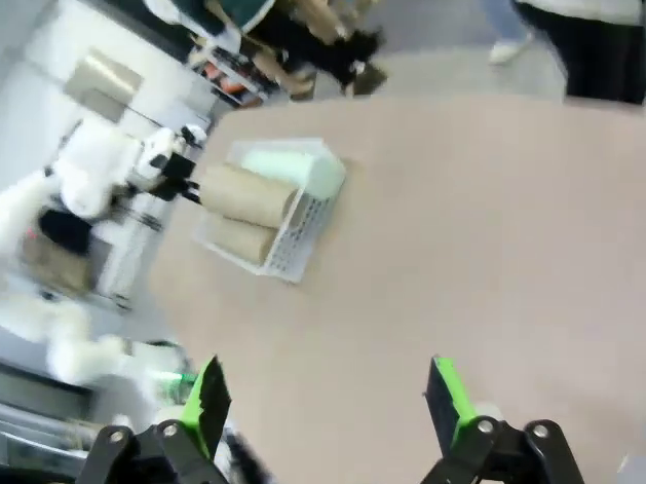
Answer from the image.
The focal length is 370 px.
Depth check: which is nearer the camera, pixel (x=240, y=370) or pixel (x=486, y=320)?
pixel (x=486, y=320)
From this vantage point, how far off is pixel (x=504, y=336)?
roughly 315 mm
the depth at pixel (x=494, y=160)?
roughly 392 mm
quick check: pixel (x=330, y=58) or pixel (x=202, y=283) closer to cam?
pixel (x=202, y=283)
